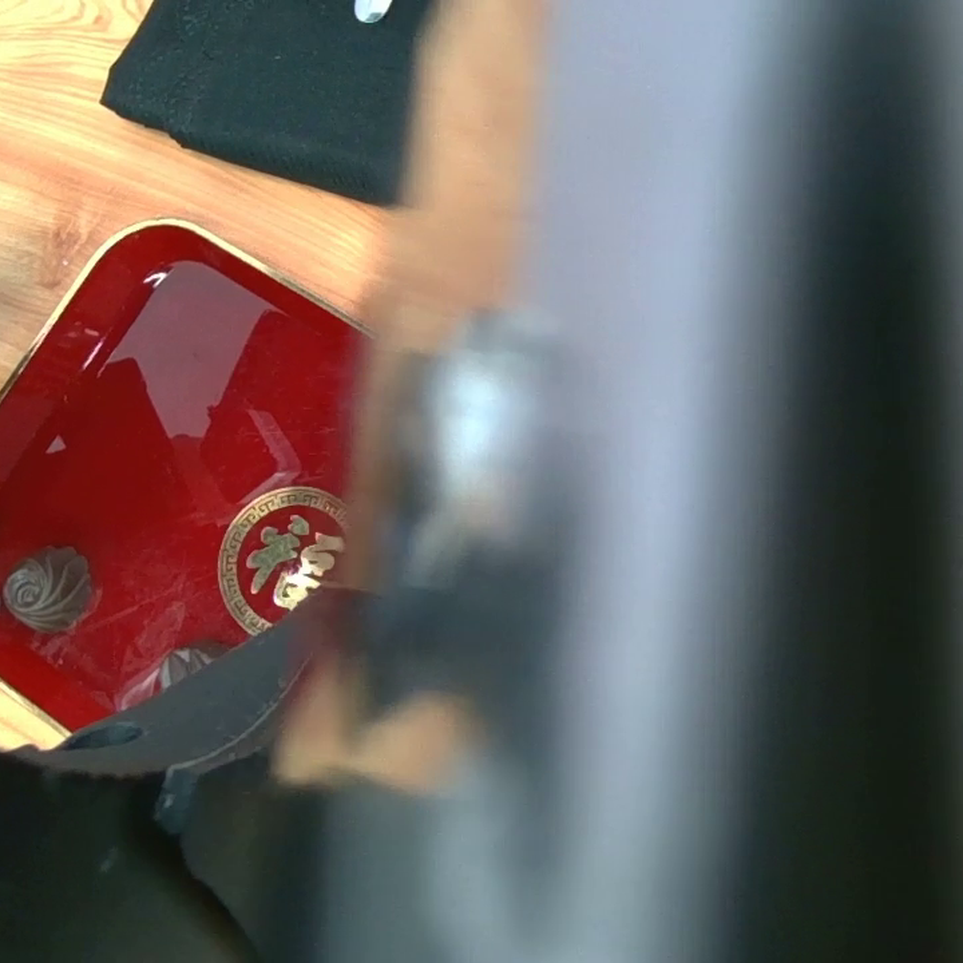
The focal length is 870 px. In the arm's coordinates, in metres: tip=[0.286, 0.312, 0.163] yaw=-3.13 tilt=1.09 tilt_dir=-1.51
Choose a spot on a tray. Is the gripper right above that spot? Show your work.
Tray: pixel (149, 401)
Spot straight below the gripper: (537, 615)
Error right in the picture ≈ -0.141 m
Error up in the picture ≈ 0.080 m
Picture right, in the arm's axes = (cos(yaw), sin(yaw)) = (cos(-3.13), sin(-3.13)) = (-1.000, -0.012)
Picture up, in the arm's axes = (-sin(yaw), cos(yaw)) = (0.012, -1.000)
Move = error right · picture right + error up · picture up = -0.141 · (-1.000, -0.012) + 0.080 · (0.012, -1.000) = (0.142, -0.078) m
New position = tip + move = (0.286, 0.312) + (0.142, -0.078) = (0.428, 0.234) m
Length of the move = √(0.142² + (-0.078)²) = 0.162 m
Lined up (within 0.02 m)? 0.162 ≥ 0.02, so no
